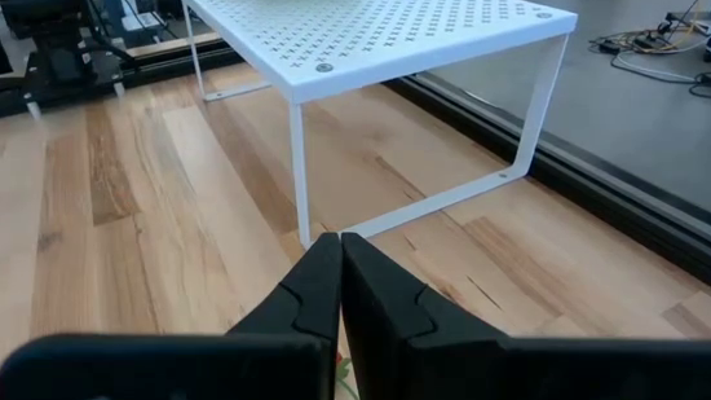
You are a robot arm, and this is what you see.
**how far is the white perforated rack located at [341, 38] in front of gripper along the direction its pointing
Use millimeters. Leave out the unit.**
200

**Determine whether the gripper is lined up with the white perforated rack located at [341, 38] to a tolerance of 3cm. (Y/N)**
N

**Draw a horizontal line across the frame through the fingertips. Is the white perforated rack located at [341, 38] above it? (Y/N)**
Y

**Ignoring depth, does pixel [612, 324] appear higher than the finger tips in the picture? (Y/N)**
N

